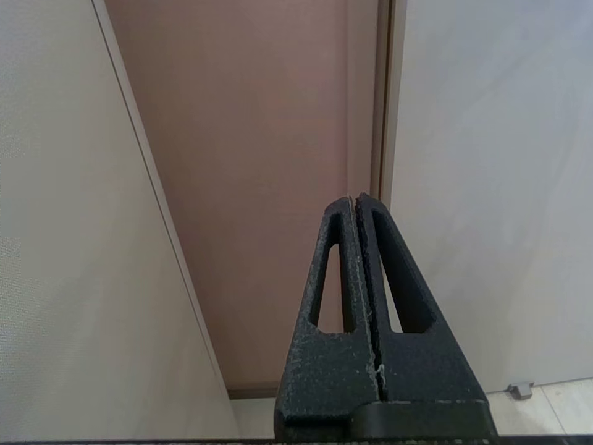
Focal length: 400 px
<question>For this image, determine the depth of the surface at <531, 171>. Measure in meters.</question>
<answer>0.532</answer>
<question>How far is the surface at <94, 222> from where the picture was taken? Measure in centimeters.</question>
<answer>36.3</answer>
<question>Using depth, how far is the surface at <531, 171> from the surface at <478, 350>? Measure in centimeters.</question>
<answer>39.0</answer>
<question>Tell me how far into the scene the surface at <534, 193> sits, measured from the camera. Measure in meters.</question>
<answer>0.552</answer>
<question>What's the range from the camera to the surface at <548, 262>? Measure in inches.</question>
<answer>24.8</answer>
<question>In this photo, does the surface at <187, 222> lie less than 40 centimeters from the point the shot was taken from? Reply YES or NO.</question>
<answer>NO</answer>
